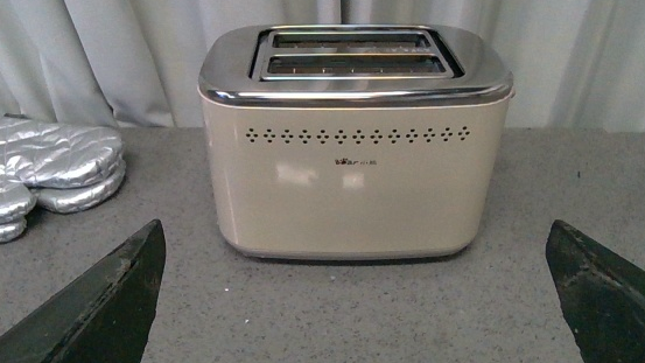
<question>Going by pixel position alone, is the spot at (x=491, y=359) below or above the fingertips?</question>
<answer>below</answer>
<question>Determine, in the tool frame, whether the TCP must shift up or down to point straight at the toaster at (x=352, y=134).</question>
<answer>down</answer>
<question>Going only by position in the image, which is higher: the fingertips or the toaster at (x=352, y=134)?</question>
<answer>the toaster at (x=352, y=134)</answer>
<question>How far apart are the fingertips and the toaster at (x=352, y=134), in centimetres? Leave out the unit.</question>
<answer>24.9</answer>
